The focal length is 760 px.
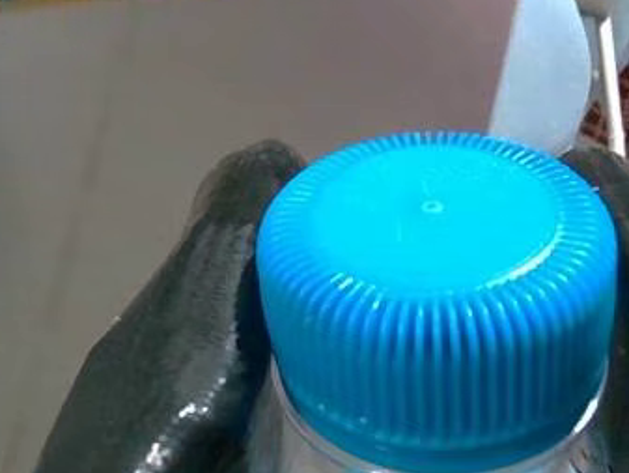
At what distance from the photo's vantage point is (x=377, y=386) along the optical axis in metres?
0.06

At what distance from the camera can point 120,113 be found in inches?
13.02

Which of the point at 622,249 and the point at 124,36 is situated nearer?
the point at 622,249

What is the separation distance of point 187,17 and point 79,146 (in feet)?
0.24

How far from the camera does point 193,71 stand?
344 mm

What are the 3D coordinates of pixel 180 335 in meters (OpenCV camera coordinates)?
(-0.011, 0.008, 0.063)

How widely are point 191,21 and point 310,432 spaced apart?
28.7 cm

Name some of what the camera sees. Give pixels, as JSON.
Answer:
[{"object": "water bottle", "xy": [435, 283]}]

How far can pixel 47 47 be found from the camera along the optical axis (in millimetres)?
293

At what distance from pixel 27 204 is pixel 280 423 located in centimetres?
28.3

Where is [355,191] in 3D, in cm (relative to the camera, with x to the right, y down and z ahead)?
(0.4, -0.4, 7.3)

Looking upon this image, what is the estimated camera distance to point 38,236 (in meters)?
0.34

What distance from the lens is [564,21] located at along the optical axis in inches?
35.77

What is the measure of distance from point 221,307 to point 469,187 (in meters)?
0.03

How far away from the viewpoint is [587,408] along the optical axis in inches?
2.74

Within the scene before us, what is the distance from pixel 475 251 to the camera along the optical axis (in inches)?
2.54

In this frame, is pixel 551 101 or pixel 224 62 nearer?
pixel 224 62

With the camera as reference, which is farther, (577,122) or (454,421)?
(577,122)
